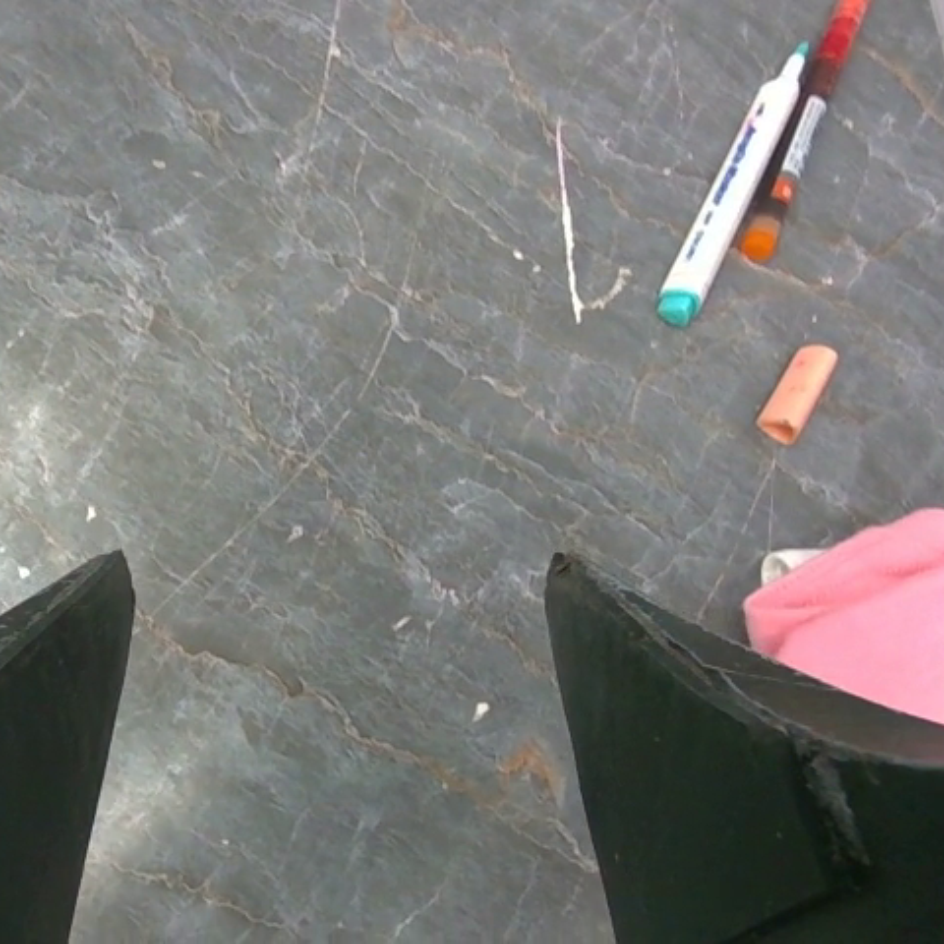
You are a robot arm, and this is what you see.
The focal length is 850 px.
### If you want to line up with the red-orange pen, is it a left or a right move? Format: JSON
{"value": "right"}

